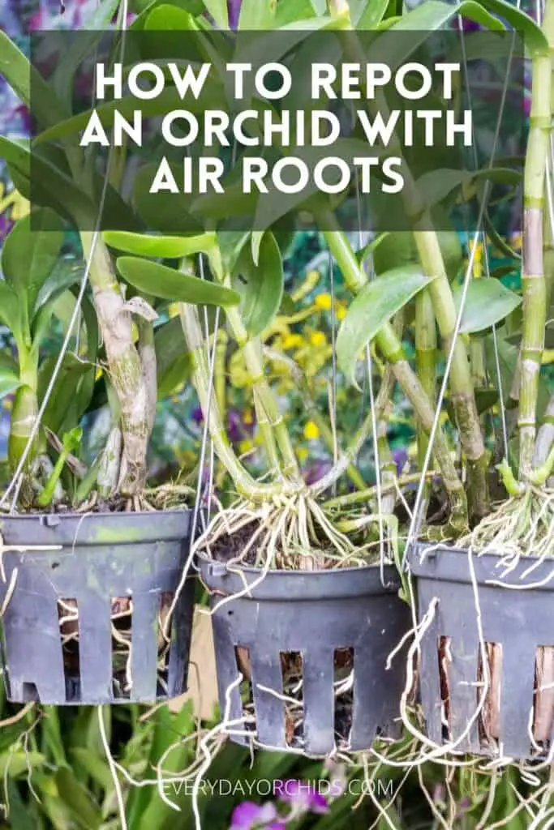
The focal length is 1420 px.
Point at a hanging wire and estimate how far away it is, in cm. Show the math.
Position in the image: (456, 332)
Edge pixels: (406, 560), (514, 33)
Size in the image = sqrt((514 - 406)^2 + (560 - 33)^2) = 538 px
Actual size ≈ 28.2 cm
Depth = focal length * actual size / size in the image = 1420 * 28.2 / 538 = 74.4 cm
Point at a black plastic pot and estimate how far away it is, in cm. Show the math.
Position in the image: (319, 643)
Edge pixels: (201, 576), (397, 707)
Size in the image = sqrt((397 - 201)^2 + (707 - 576)^2) = 236 px
Actual size ≈ 12.6 cm
Depth = focal length * actual size / size in the image = 1420 * 12.6 / 236 = 75.8 cm
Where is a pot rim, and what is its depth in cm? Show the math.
Position in the image: (298, 582)
Edge pixels: (201, 577), (401, 583)
Size in the image = sqrt((401 - 201)^2 + (583 - 577)^2) = 200 px
Actual size ≈ 10.5 cm
Depth = focal length * actual size / size in the image = 1420 * 10.5 / 200 = 74.5 cm
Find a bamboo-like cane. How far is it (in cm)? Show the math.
Position in the image: (401, 369)
Edge pixels: (325, 214), (465, 525)
Size in the image = sqrt((465 - 325)^2 + (525 - 214)^2) = 341 px
Actual size ≈ 18.5 cm
Depth = focal length * actual size / size in the image = 1420 * 18.5 / 341 = 77.0 cm
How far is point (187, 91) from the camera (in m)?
0.764
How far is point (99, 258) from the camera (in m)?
0.826
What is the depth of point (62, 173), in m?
0.820
